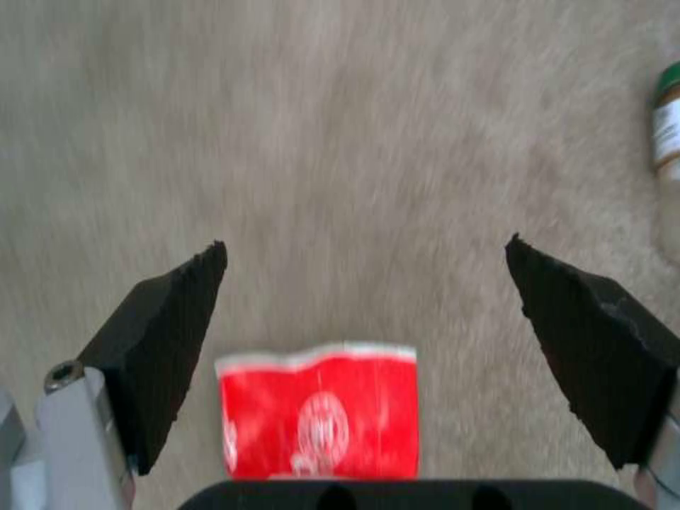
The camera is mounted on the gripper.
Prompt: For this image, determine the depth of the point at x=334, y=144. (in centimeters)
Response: Maybe 35.6 cm.

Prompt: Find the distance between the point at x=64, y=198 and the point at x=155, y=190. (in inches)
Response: roughly 3.0 in

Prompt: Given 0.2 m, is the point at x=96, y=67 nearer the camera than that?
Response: No.

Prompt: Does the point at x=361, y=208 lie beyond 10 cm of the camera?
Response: Yes.

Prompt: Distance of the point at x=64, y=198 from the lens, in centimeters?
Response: Estimated at 30.8 cm.

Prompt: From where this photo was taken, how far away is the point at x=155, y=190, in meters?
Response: Looks like 0.321 m.

